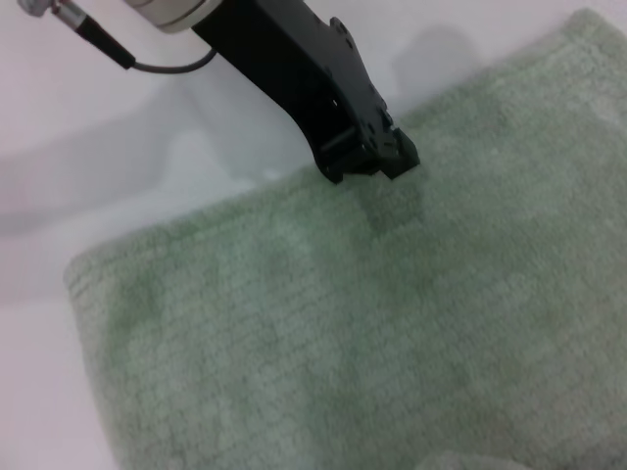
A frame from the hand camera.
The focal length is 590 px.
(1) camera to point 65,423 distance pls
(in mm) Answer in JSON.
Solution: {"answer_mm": 288}
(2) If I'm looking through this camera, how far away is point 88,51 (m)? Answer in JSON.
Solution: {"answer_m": 0.395}
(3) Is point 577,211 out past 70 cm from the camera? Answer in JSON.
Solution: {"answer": false}
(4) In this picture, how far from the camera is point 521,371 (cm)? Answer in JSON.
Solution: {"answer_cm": 29.1}
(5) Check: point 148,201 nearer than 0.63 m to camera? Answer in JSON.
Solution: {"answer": true}
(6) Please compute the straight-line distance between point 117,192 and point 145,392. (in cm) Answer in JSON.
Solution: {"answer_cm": 11.9}
